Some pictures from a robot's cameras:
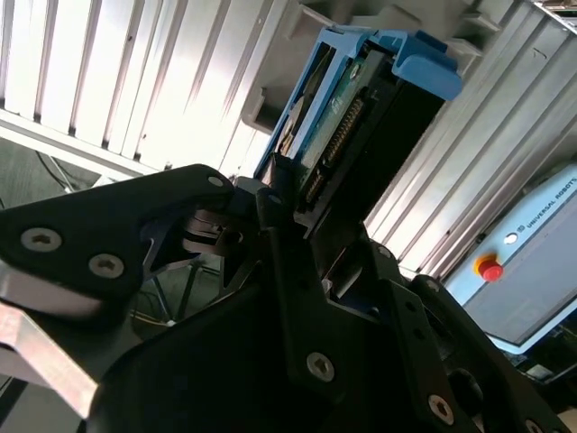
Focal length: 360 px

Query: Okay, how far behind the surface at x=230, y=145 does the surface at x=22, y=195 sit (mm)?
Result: 934 millimetres
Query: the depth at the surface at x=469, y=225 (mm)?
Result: 518 millimetres
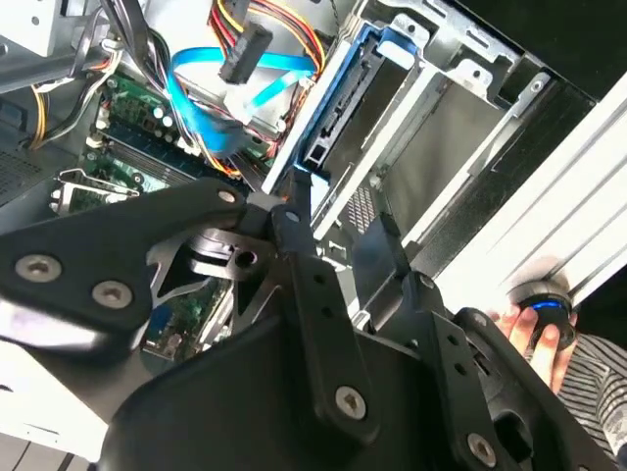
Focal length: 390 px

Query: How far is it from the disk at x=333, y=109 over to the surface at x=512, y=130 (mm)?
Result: 83 millimetres
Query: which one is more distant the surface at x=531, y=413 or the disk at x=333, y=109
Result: the disk at x=333, y=109
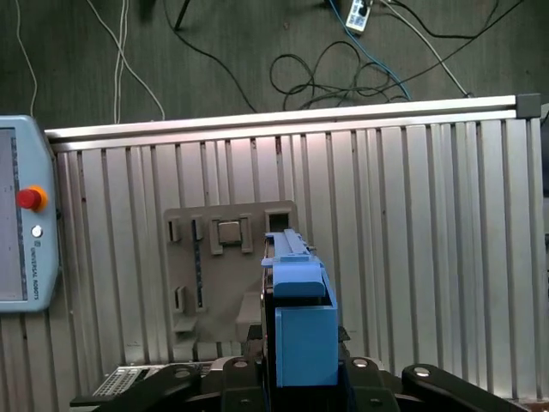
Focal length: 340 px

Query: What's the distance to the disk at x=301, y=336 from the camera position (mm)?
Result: 109 millimetres
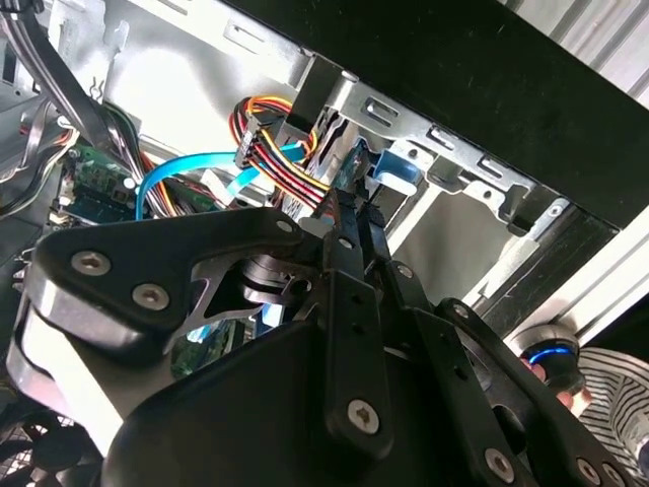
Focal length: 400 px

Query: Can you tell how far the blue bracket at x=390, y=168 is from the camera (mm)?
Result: 149 millimetres
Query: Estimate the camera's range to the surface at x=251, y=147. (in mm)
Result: 149 millimetres
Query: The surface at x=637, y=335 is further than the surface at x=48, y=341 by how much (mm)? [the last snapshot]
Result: 585 millimetres
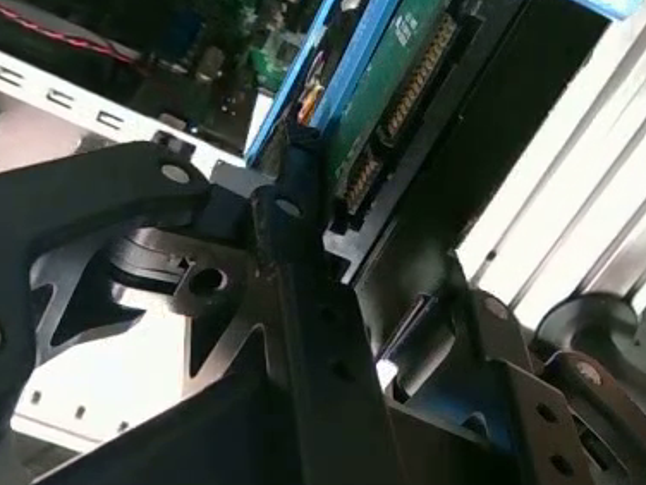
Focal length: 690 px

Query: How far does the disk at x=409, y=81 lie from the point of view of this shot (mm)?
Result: 120 millimetres
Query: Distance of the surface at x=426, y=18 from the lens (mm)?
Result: 121 millimetres
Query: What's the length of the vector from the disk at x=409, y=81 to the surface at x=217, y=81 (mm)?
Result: 306 millimetres
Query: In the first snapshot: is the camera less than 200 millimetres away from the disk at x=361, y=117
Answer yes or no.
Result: yes
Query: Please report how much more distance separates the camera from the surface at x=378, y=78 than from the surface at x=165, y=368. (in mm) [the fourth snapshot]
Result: 47 millimetres
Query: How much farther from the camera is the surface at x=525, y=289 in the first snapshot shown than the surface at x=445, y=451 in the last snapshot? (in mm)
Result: 452 millimetres
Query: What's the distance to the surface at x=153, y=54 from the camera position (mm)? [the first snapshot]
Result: 395 millimetres
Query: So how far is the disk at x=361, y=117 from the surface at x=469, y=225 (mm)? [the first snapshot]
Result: 482 millimetres
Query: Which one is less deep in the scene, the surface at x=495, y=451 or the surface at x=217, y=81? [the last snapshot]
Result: the surface at x=495, y=451
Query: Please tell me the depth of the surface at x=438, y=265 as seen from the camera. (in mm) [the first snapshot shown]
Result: 553 millimetres
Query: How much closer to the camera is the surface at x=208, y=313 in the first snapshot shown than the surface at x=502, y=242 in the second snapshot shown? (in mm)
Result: 329 millimetres
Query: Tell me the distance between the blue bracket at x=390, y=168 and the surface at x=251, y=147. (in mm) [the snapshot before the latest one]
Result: 52 millimetres
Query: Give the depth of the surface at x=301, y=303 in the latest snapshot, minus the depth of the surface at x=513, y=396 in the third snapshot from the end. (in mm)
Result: -465 millimetres
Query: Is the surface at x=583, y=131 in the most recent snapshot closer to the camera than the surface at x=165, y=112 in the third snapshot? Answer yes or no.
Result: yes
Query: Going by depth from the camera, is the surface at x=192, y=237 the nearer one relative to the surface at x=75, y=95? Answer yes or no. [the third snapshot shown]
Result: yes
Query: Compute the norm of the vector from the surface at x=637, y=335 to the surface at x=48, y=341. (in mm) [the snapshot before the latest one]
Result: 825 millimetres
